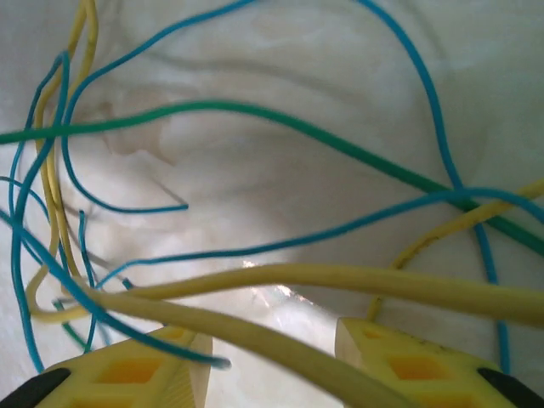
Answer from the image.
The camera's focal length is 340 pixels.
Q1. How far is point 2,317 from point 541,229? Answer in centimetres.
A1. 27.5 cm

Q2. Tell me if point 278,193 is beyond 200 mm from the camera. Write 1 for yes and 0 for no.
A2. 0

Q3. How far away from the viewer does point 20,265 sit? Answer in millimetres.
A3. 186 mm

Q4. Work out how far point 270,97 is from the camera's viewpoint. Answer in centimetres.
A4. 9.9 cm

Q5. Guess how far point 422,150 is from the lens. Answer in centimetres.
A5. 8.3 cm

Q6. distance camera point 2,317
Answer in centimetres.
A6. 20.9 cm

